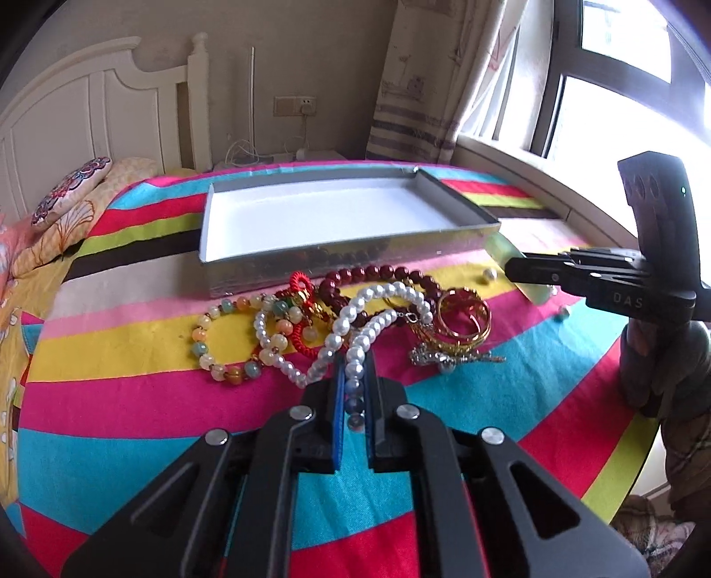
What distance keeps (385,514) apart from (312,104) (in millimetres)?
1180

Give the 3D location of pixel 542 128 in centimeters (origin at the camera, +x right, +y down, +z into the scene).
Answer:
(69.0, -59.7, 68.3)

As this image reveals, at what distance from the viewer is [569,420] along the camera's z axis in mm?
126

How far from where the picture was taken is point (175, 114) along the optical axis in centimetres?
68.1

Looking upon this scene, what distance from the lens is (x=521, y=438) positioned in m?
0.121

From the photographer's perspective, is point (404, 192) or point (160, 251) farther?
point (404, 192)

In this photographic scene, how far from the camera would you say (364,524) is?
0.089 metres

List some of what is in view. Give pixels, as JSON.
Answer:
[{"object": "dark red bead bracelet", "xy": [378, 271]}, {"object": "bangle", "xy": [500, 247]}, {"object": "white pearl necklace", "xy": [378, 294]}, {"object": "pastel bead bracelet", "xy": [200, 338]}]

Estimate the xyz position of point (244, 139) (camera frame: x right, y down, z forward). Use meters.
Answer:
(-0.414, -0.580, 0.863)

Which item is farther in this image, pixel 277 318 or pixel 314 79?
pixel 314 79

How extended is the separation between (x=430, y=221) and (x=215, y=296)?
0.237 metres

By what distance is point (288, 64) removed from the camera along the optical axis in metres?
0.743

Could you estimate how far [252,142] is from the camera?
857mm

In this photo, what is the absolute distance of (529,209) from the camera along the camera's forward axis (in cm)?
41.6

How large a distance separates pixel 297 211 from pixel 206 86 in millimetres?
877

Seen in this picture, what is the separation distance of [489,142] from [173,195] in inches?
29.90

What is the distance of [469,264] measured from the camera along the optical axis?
244 millimetres

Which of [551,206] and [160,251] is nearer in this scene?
[160,251]
